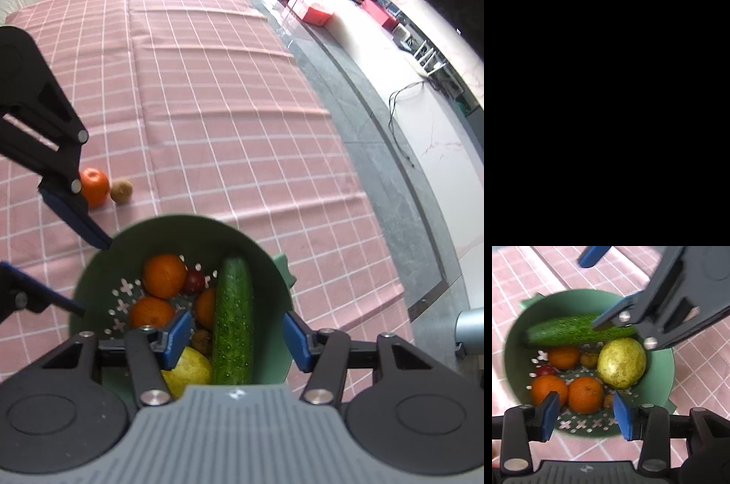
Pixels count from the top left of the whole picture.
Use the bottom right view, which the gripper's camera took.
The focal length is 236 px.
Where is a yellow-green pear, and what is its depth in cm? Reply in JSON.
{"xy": [621, 363], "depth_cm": 27.6}
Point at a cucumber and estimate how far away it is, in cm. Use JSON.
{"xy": [571, 330], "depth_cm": 27.2}
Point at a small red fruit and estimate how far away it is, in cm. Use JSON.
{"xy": [546, 370], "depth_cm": 29.9}
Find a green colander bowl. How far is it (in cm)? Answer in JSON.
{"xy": [509, 350], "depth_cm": 25.0}
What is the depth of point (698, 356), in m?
0.363
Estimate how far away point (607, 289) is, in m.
0.428
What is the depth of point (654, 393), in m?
0.260
